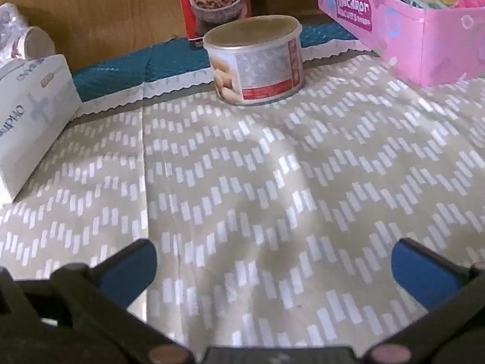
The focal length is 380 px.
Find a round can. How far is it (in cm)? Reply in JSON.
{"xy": [253, 66], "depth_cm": 29.4}
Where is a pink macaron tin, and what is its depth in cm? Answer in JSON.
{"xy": [437, 49], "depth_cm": 29.2}
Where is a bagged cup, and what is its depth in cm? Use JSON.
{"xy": [17, 39], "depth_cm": 41.1}
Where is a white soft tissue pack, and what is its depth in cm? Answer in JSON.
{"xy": [2, 130], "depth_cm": 22.9}
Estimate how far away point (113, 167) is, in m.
0.263
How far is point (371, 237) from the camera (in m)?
0.191
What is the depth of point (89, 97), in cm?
38.1
